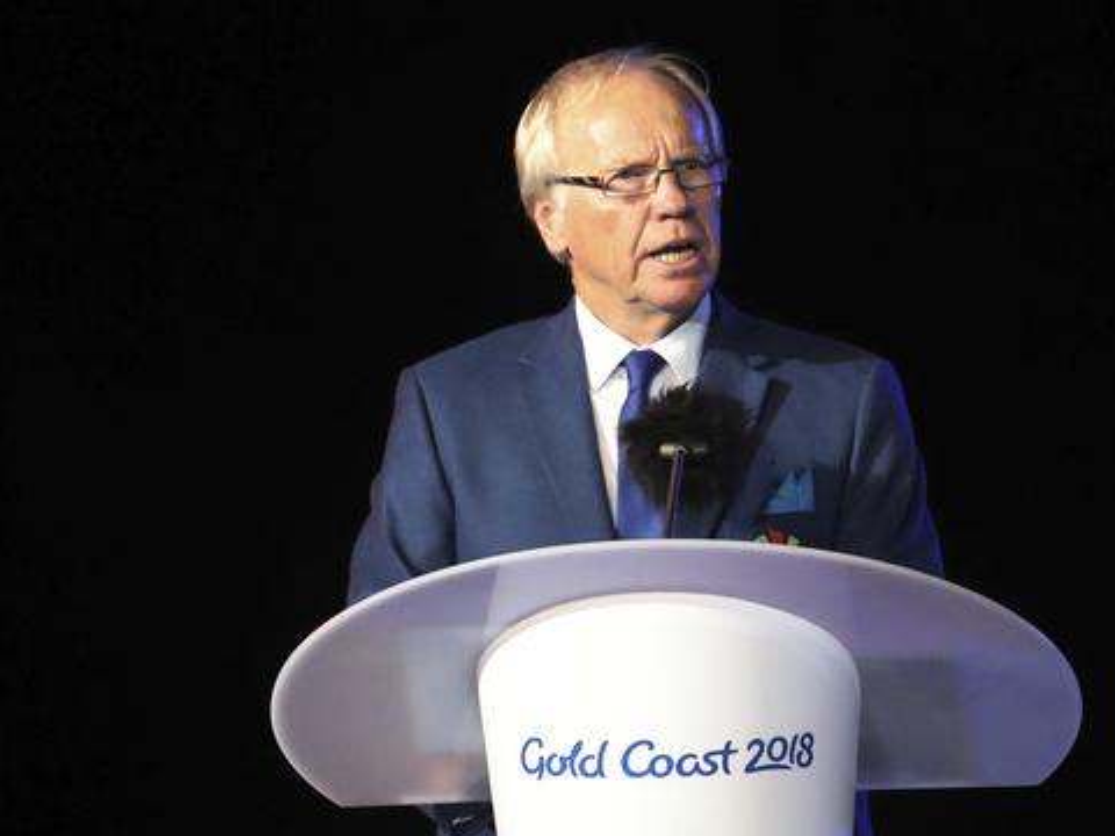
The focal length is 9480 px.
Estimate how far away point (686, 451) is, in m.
6.239
